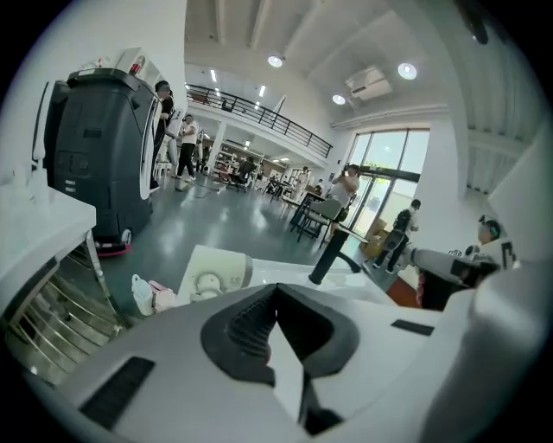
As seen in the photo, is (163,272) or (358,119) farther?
(358,119)

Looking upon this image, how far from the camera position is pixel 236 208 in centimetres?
231.8

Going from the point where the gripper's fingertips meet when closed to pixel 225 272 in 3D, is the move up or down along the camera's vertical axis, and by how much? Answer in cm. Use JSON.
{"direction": "down", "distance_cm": 3.7}

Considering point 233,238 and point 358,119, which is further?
point 358,119

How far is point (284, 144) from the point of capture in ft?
16.815

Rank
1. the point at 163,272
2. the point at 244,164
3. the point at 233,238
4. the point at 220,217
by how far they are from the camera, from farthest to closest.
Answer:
the point at 244,164 → the point at 220,217 → the point at 233,238 → the point at 163,272

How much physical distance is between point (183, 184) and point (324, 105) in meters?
6.698

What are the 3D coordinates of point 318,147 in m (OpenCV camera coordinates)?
(2.052, -3.407, 5.583)

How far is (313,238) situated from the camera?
2.353 meters

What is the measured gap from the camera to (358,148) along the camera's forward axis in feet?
15.422

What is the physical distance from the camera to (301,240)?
2.102 m

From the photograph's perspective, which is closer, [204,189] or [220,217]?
[220,217]

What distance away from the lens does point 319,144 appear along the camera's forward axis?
18.240ft

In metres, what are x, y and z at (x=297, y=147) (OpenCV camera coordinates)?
(0.992, -3.161, 5.289)

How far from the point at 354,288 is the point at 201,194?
265.2 centimetres

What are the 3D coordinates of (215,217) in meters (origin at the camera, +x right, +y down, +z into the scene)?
(-0.795, -0.023, 1.661)

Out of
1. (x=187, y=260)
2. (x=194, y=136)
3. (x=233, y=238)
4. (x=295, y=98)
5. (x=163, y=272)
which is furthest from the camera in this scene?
(x=295, y=98)

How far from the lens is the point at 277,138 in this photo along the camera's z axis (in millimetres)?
4976

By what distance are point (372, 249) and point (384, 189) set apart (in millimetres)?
2221

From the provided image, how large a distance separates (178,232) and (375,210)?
16.240 ft

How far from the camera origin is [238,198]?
305.9 cm

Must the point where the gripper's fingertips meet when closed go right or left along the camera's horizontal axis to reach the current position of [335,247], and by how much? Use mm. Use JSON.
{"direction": "right", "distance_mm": 158}

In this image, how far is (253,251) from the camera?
51.71 inches

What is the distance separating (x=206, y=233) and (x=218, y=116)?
17.234 feet

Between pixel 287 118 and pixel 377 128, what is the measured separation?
12.419ft

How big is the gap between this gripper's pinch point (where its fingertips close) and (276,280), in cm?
24.1

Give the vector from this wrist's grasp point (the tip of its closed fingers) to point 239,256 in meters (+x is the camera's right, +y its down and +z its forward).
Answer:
(-0.076, 0.018, 0.133)
